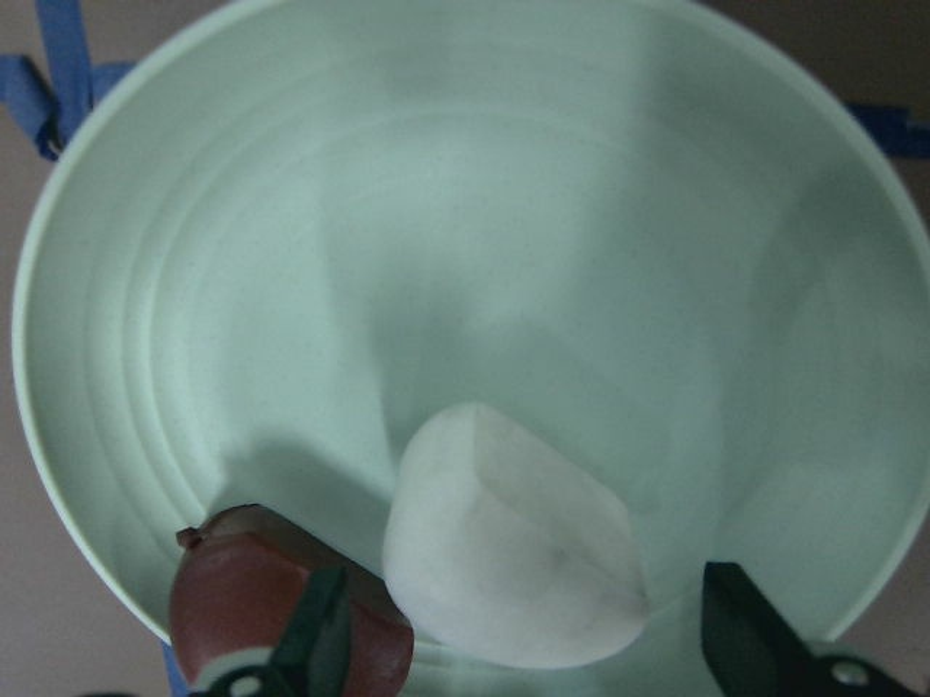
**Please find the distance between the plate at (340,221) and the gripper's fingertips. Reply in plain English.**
The plate at (340,221) is 0.096 metres away.

